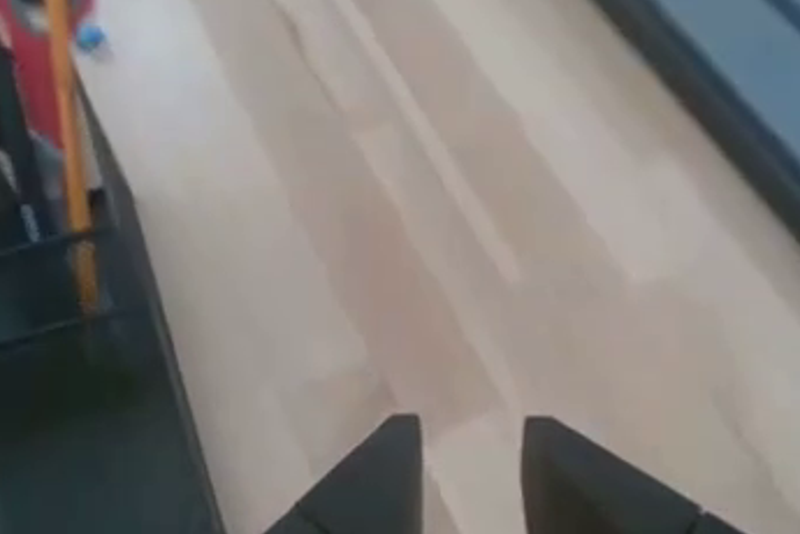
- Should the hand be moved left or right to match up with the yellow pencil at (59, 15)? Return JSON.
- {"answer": "left"}
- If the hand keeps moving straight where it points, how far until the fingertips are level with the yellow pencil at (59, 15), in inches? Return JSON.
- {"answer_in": 8.7}
